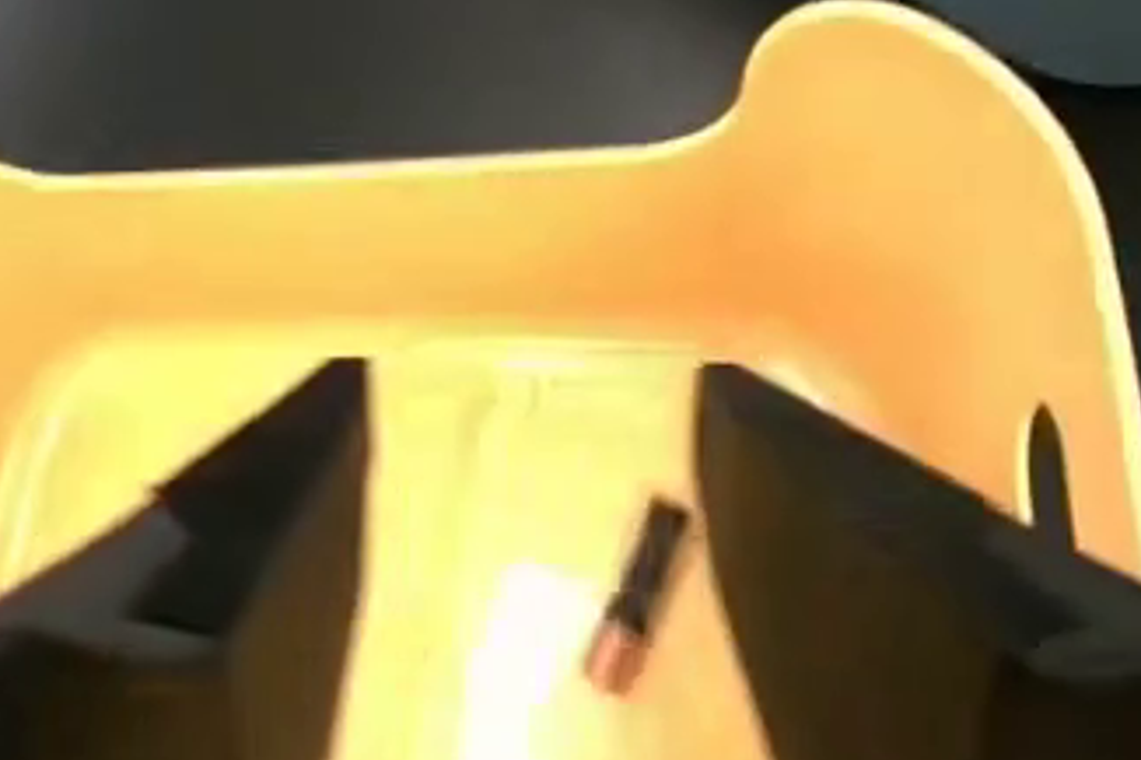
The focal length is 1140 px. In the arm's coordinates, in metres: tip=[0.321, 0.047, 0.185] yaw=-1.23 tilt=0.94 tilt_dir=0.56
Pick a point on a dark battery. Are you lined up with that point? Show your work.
Dark battery: at (635, 600)
Where the gripper would land if it went straight down: (704, 708)
Error right in the image ≈ -0.012 m
Error up in the image ≈ 0.022 m
Image right, in the arm's axes = (cos(yaw), sin(yaw)) = (cos(-1.23), sin(-1.23)) = (0.334, -0.942)
Image up, in the arm's axes = (-sin(yaw), cos(yaw)) = (0.942, 0.334)
Move = error right * image right + error up * image up = -0.012 * (0.334, -0.942) + 0.022 * (0.942, 0.334) = (0.017, 0.019) m
Goal = tip + move = (0.321, 0.047) + (0.017, 0.019) = (0.338, 0.066) m
Distance to move = sqrt(0.017^2 + 0.019^2) = 0.025 m
Lined up (within 0.02 m)? 0.025 >= 0.02, so no
